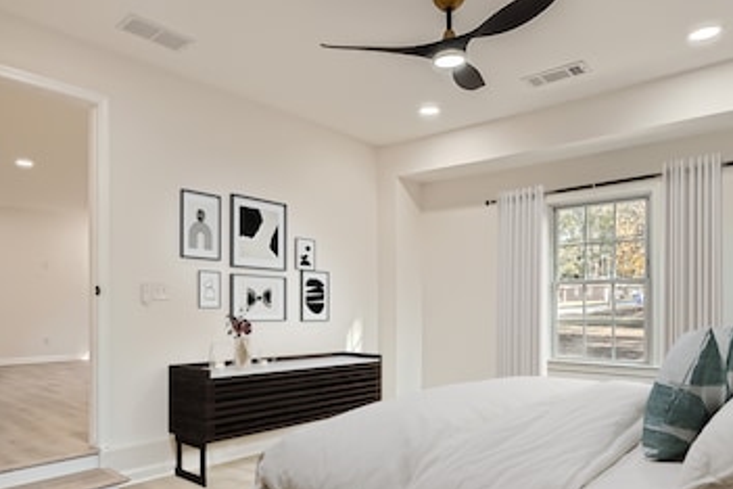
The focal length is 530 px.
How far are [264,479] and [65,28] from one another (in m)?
2.92

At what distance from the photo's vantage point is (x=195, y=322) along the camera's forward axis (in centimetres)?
374

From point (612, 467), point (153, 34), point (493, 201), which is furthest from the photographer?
point (493, 201)

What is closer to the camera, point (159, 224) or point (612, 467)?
point (612, 467)

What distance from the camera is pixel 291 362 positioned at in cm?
419

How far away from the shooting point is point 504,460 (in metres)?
1.50

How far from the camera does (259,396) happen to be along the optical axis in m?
3.48

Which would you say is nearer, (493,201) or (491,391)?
(491,391)

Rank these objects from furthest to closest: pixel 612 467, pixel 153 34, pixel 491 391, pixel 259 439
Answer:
pixel 259 439
pixel 153 34
pixel 491 391
pixel 612 467

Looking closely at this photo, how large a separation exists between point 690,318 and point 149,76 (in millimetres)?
4236

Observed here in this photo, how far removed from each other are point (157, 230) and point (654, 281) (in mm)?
3830

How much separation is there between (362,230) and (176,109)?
2.18 metres

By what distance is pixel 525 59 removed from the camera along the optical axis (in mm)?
3731

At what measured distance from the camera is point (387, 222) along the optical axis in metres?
5.51

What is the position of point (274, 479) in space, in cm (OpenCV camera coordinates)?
(-36, 91, 191)

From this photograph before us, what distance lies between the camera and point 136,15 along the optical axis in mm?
3125

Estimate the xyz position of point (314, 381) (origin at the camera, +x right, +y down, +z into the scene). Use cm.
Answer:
(-41, 106, 391)

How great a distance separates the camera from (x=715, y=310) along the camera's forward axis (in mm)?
3919

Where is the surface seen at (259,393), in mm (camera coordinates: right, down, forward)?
(-744, 1041, 3484)

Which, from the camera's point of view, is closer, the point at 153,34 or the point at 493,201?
the point at 153,34

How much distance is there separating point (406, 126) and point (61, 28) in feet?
9.35

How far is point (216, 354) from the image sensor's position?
3827mm

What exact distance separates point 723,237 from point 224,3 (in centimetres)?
372
